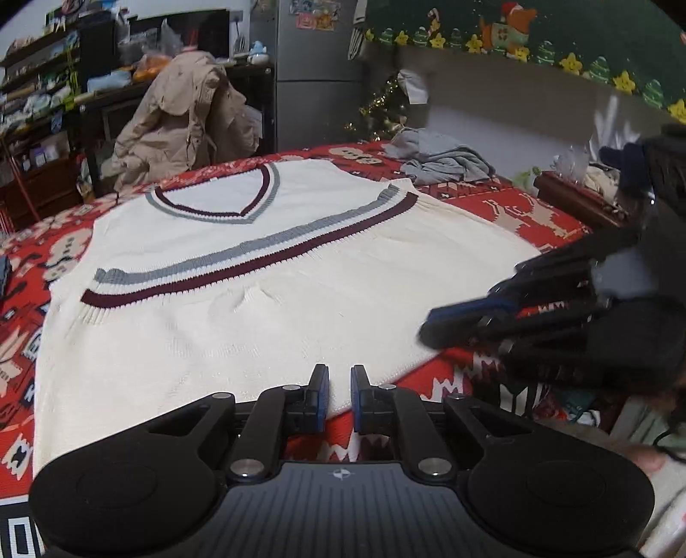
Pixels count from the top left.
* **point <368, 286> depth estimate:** 23.3 centimetres
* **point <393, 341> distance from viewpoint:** 19.4 centimetres
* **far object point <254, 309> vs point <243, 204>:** Point <243, 204>
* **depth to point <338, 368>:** 17.7 centimetres
